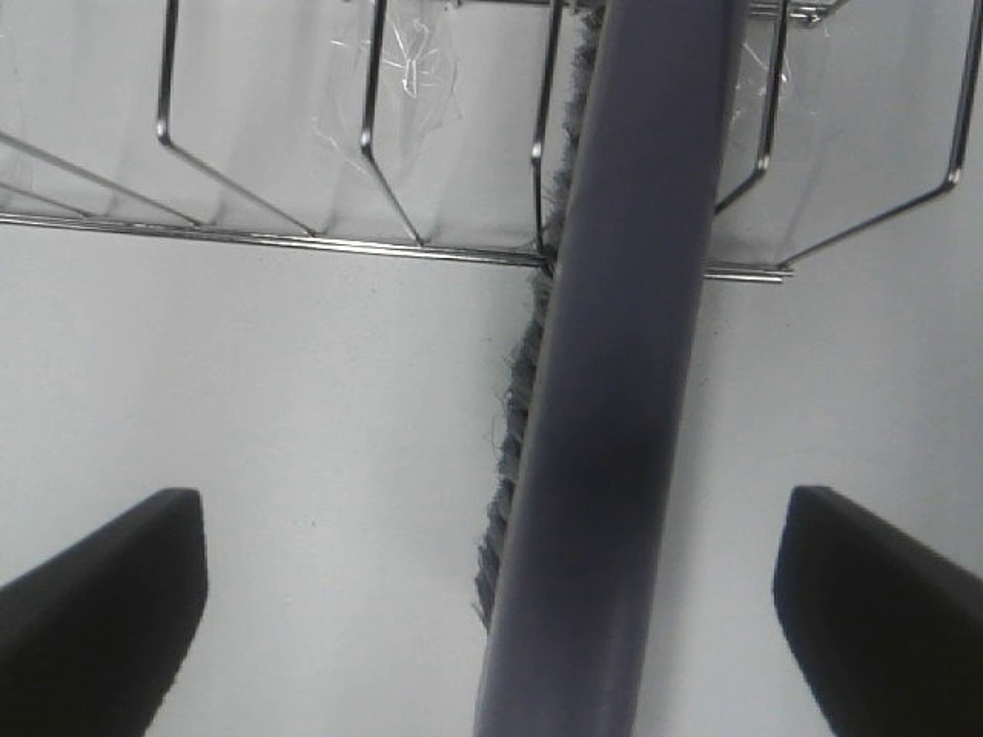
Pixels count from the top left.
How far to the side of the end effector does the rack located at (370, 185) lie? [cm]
left by 3.7 cm
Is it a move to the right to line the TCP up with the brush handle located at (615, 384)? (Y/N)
Y
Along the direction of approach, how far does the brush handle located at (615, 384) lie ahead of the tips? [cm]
3.3 cm
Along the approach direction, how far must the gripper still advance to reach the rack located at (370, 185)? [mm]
156 mm
